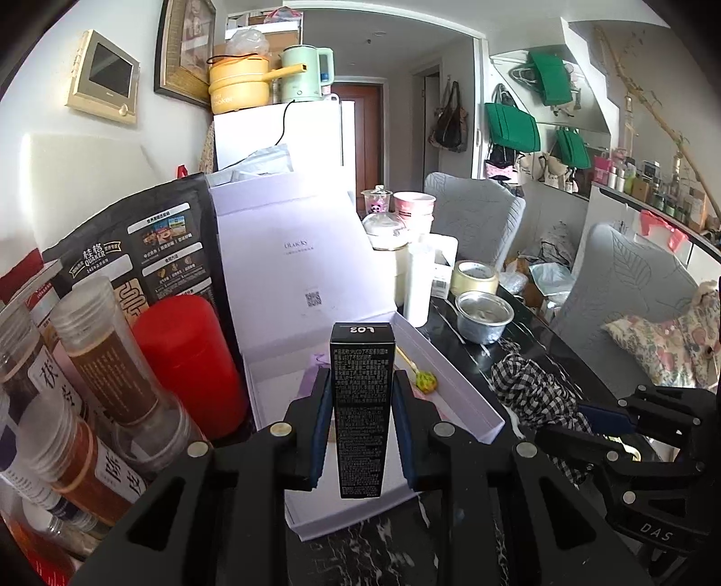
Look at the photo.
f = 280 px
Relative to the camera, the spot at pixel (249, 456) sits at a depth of 6 cm.
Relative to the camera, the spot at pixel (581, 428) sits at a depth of 11 cm.
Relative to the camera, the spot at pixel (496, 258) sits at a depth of 62 cm.
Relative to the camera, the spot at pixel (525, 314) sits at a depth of 48 cm.
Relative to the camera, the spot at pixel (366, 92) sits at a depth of 295 cm.
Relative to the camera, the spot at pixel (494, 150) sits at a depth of 157 cm.
